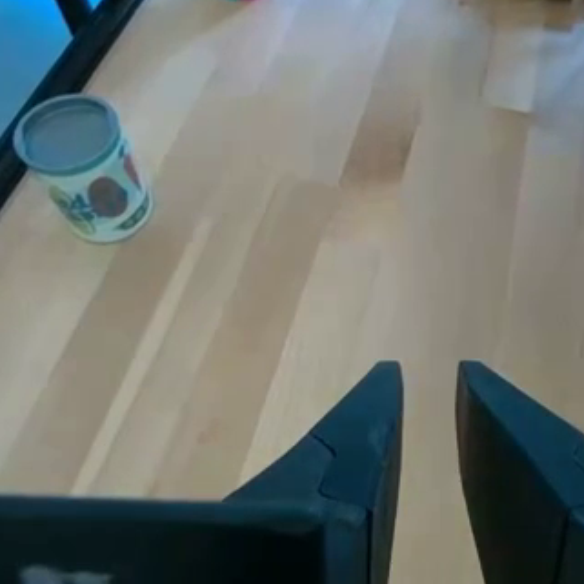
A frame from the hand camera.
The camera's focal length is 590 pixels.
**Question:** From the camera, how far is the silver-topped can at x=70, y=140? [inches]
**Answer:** 15.0 in

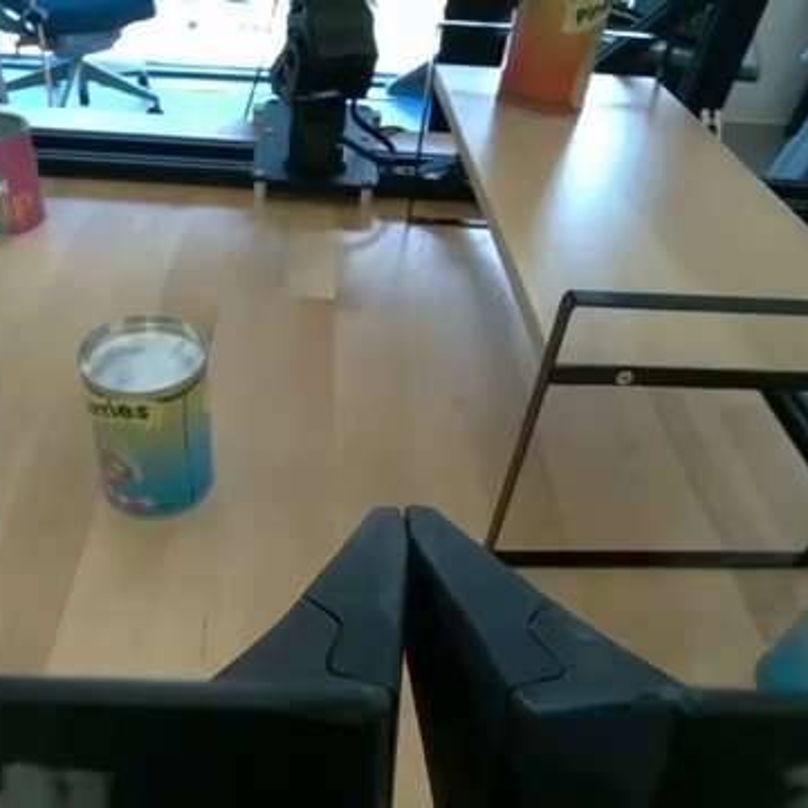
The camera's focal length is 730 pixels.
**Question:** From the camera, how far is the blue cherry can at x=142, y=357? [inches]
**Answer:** 15.2 in

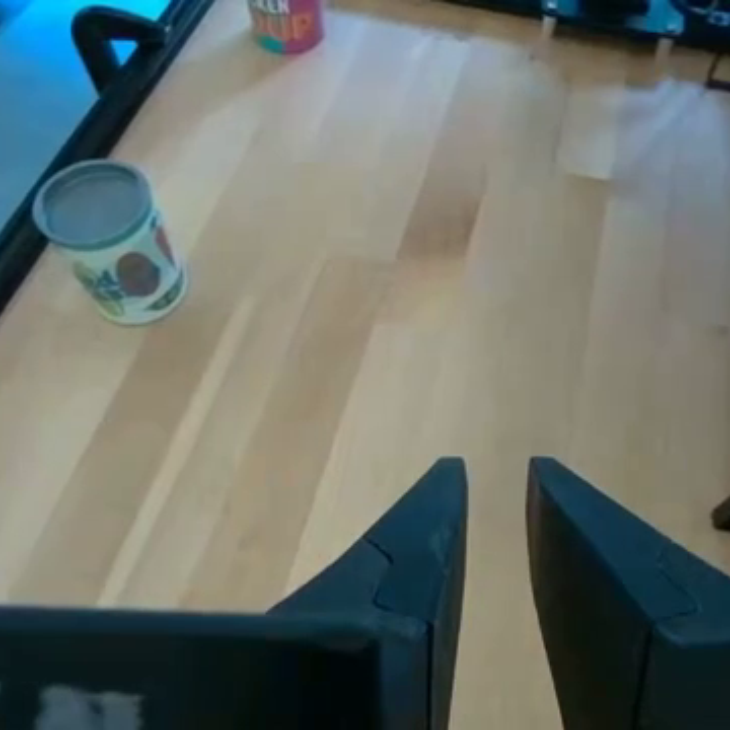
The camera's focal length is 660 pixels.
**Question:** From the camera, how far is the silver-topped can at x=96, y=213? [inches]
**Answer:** 14.9 in

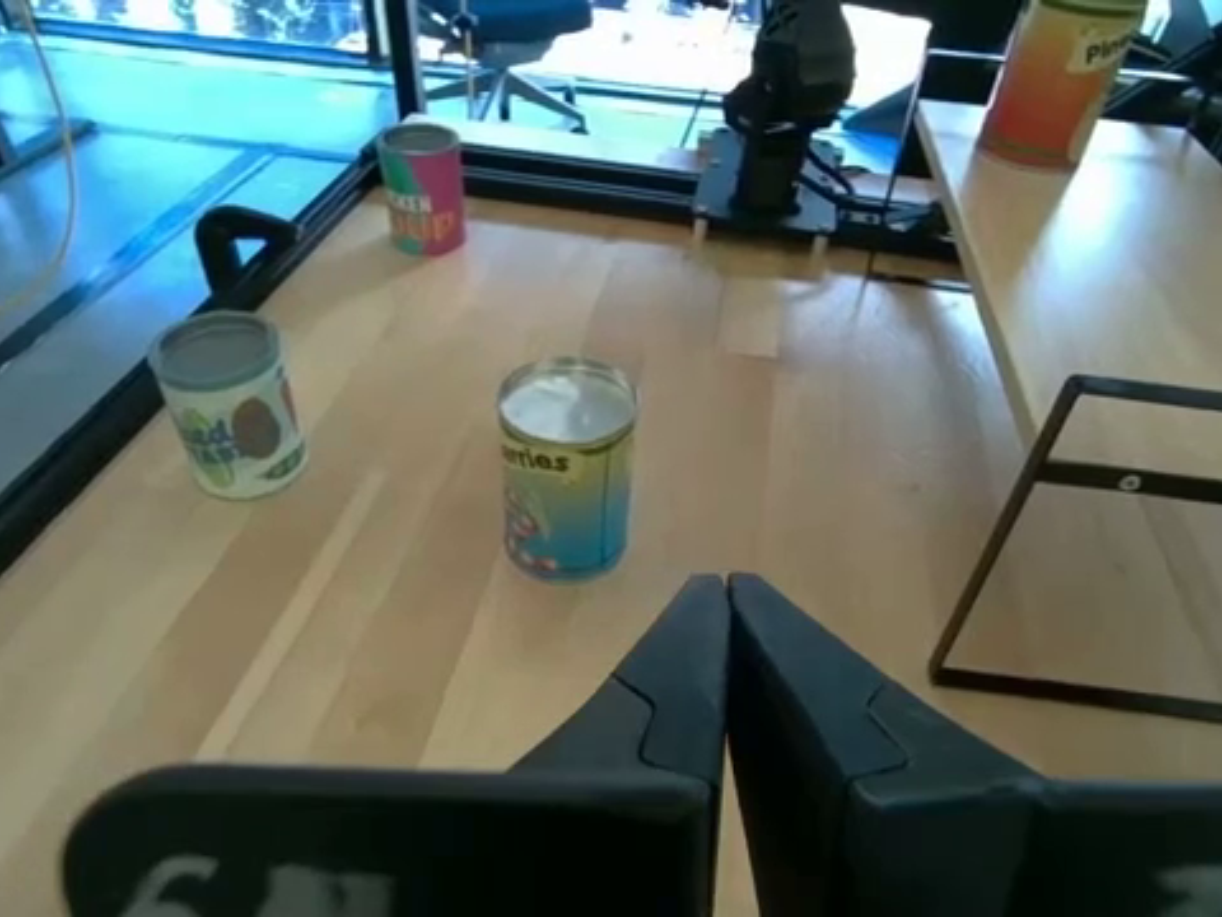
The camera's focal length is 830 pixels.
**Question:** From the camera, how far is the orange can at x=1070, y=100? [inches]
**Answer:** 20.0 in

